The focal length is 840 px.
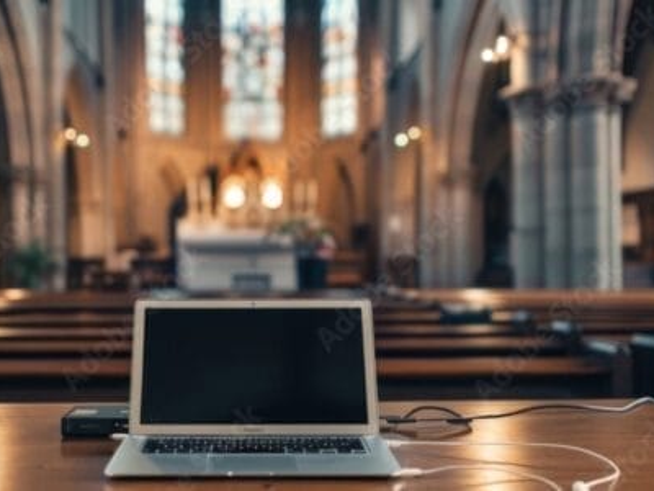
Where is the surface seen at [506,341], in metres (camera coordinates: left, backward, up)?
(-1.00, -4.83, -0.54)

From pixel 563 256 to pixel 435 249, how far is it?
7.80 meters

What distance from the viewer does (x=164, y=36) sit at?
30726mm

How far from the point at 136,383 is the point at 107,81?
80.2ft

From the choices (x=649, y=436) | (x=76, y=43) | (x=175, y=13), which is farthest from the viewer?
(x=175, y=13)

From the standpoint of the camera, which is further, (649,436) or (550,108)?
(550,108)

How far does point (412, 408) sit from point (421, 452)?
53cm

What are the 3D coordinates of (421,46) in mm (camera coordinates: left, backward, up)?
(-2383, -21754, 5089)

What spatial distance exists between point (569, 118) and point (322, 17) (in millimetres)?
20588

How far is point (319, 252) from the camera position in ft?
54.5

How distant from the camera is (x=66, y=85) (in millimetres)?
20664

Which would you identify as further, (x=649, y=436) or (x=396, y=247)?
(x=396, y=247)

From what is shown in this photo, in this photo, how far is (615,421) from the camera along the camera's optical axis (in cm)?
237

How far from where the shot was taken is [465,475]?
1.82m

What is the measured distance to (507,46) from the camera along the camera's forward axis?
1349 centimetres

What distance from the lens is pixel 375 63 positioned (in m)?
27.3

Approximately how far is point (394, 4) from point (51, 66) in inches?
422

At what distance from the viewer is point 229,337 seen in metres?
2.06

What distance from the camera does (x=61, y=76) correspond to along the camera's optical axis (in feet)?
61.8

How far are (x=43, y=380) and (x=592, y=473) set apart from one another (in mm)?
2720

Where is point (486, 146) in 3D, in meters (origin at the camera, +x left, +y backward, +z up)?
(-4.76, -25.74, 2.98)

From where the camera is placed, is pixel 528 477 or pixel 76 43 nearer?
pixel 528 477

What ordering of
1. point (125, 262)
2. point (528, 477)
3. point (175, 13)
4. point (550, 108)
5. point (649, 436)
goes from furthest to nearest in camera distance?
point (175, 13) > point (125, 262) > point (550, 108) > point (649, 436) > point (528, 477)
